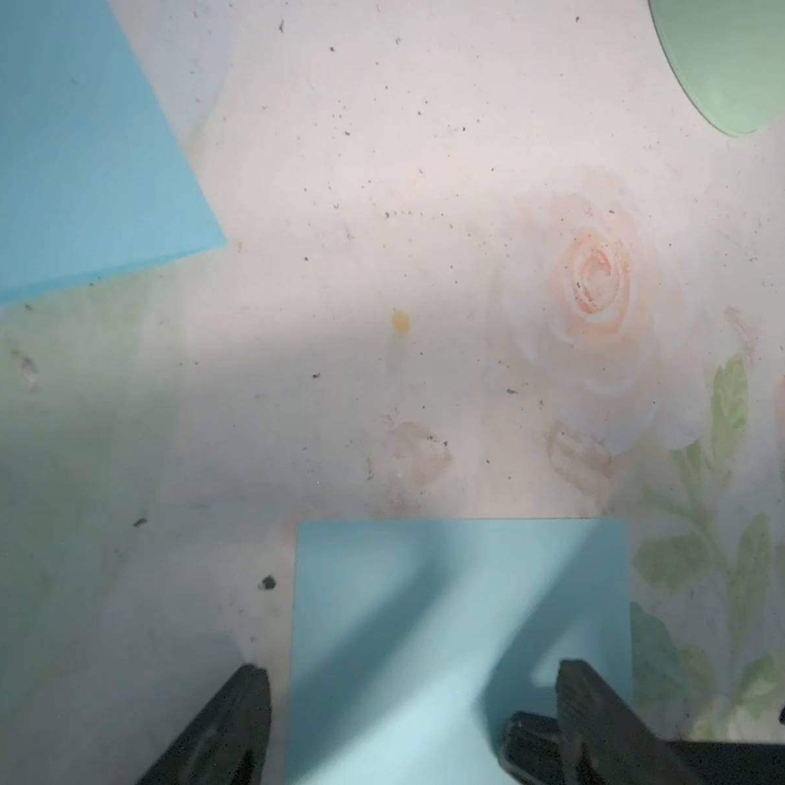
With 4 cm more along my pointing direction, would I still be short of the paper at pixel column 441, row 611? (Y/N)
N
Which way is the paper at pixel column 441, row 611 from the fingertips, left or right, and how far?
Right 0.8 cm
